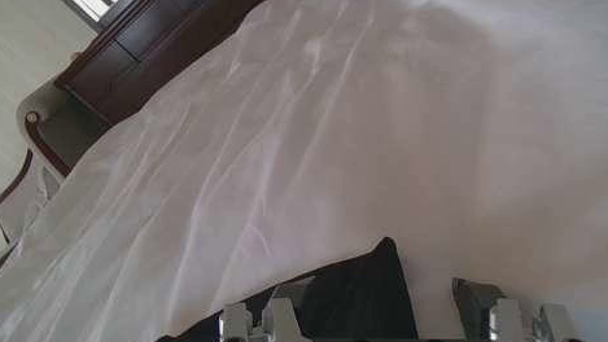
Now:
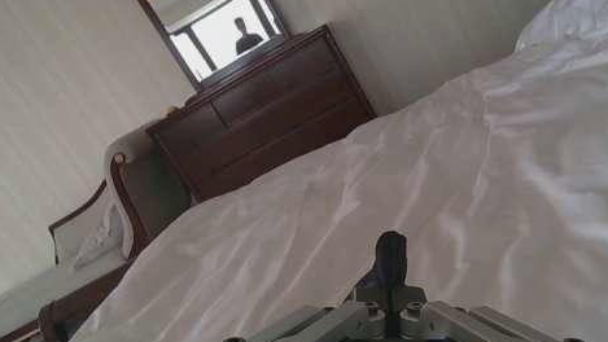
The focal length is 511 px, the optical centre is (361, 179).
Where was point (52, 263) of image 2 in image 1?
[3, 243]
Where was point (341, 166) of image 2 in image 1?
[233, 47]
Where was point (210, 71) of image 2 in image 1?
[108, 8]
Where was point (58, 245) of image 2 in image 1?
[3, 224]
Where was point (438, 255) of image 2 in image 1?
[300, 72]
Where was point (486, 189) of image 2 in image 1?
[348, 9]
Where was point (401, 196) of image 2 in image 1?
[277, 45]
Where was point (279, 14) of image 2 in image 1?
out of view
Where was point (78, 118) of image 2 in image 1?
out of view
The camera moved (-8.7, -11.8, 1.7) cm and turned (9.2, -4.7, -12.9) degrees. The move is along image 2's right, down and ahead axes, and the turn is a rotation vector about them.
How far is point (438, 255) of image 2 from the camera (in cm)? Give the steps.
In image 1: (300, 72)
Lens distortion: small
With the camera's turn undone = (300, 72) rotated by (-9.2, 4.7, 12.9) degrees = (358, 149)
Disparity in y = 149 − 255 = -106 px
Pixels from centre = 149 − 179 = -30 px
Depth = (focal length × move down − pixels from centre × move ahead) / disparity = (511 × (-11.8) − (-30) × 1.7) / (-106) = (-6029.8 − (-51)) / (-106) = -5978.8 / (-106) = 56.4 cm
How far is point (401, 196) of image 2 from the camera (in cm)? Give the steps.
In image 1: (277, 45)
Lens distortion: small
With the camera's turn undone = (277, 45) rotated by (-9.2, 4.7, 12.9) degrees = (343, 120)
Disparity in y = 120 − 196 = -76 px
Pixels from centre = 120 − 179 = -59 px
Depth = (focal length × move down − pixels from centre × move ahead) / disparity = (511 × (-11.8) − (-59) × 1.7) / (-76) = (-6029.8 − (-100.3)) / (-76) = -5929.5 / (-76) = 78.0 cm
